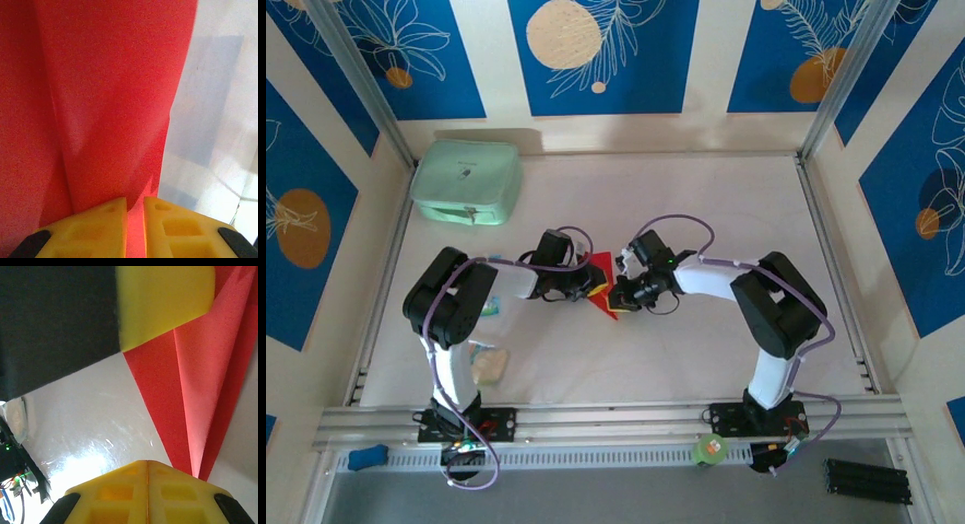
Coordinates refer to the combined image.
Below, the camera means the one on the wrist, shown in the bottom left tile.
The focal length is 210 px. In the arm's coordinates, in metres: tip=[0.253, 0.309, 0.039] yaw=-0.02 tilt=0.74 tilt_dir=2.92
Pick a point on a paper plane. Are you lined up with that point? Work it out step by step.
Paper plane: at (199, 384)
Going straight down, the gripper lands at: (181, 446)
Error right in the picture ≈ 0.008 m
Error up in the picture ≈ 0.037 m
Picture right, in the arm's axes = (cos(yaw), sin(yaw)) = (cos(-0.02), sin(-0.02)) = (1.000, -0.020)
Picture up, in the arm's axes = (-sin(yaw), cos(yaw)) = (0.020, 1.000)
Move = error right × picture right + error up × picture up = 0.008 × (1.000, -0.020) + 0.037 × (0.020, 1.000) = (0.009, 0.037) m
Goal = tip + move = (0.253, 0.309) + (0.009, 0.037) = (0.262, 0.346) m
Length of the move = √(0.009² + 0.037²) = 0.038 m
Lined up (within 0.02 m)? 0.038 ≥ 0.02, so no
